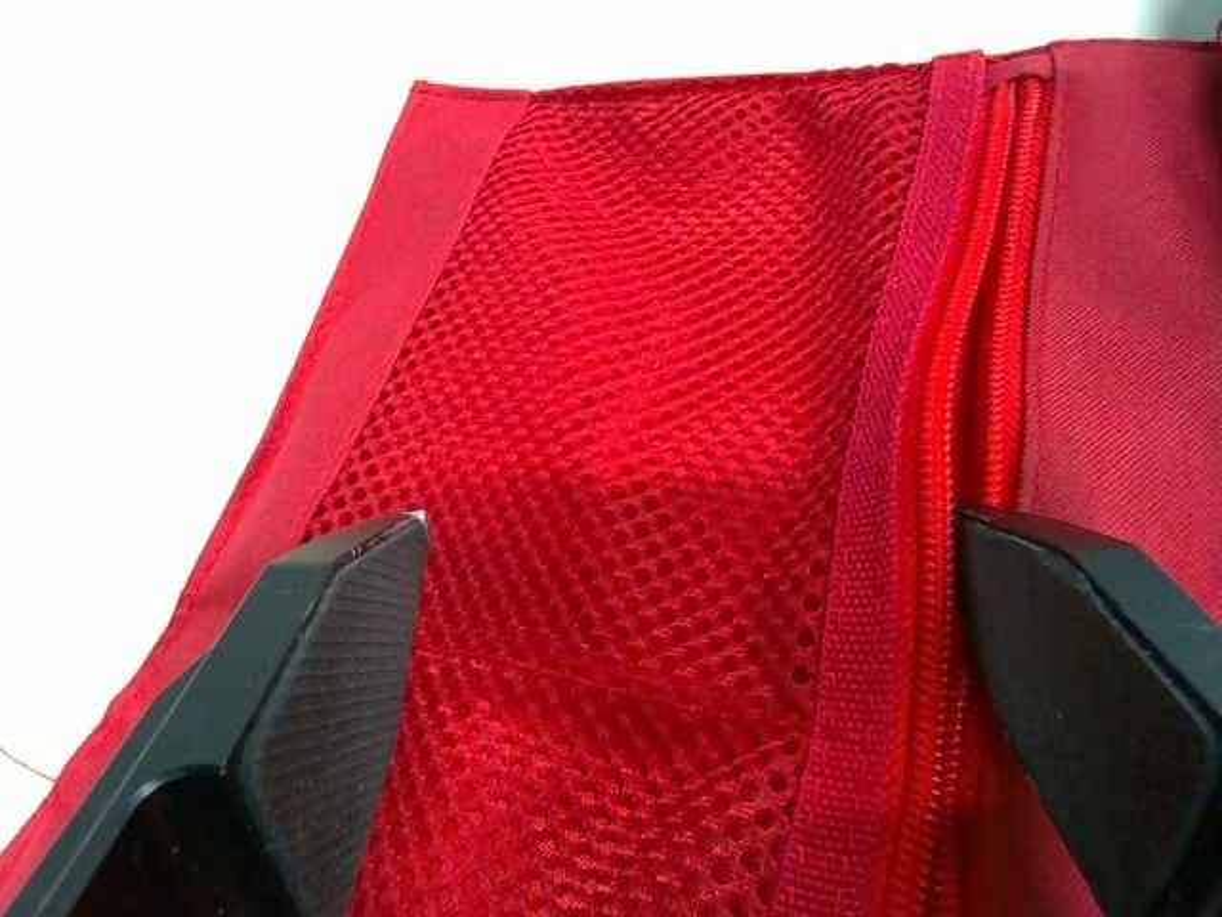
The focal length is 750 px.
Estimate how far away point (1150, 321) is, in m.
0.103
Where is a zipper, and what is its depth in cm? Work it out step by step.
Pixel: (961, 447)
Endpoints: (902, 491), (1012, 500)
Span in the image = √((1012 - 902)² + (500 - 491)²) = 110 px
Actual span ≈ 1.3 cm
Depth = focal length × actual span / span in the image = 750 × 1.3 / 110 = 8.9 cm
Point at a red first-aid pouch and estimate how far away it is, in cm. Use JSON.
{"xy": [690, 348], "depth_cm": 12.2}
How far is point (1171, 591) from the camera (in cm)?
6.8
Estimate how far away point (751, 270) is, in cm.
12.6
